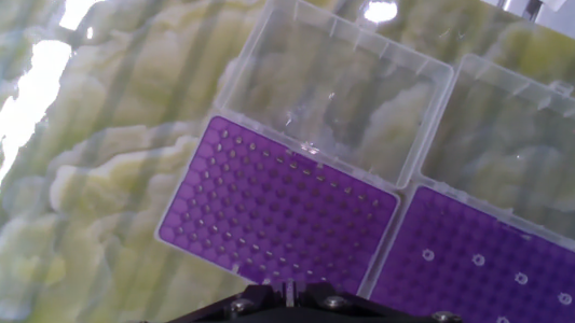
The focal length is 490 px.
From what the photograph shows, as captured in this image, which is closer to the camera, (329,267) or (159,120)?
(329,267)

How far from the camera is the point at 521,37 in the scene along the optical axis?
12.48 inches

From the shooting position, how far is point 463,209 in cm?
27.4

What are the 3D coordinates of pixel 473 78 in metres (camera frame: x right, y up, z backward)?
(0.122, 0.055, -0.317)

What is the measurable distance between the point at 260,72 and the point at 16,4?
0.170 m

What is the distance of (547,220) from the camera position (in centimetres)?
31.4

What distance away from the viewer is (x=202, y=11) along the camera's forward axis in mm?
326

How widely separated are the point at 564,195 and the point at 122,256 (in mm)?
292

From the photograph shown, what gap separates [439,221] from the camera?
0.274m

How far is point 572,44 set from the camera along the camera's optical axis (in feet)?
1.036

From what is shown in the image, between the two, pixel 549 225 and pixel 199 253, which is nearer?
pixel 199 253

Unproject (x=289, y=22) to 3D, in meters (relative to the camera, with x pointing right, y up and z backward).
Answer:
(0.001, 0.093, -0.323)

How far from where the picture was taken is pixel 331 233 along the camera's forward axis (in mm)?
277

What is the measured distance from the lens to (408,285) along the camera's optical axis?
27.4 centimetres

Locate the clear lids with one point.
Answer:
(327, 85)

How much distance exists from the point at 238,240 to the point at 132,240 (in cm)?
8.7

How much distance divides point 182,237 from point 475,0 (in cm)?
24.0
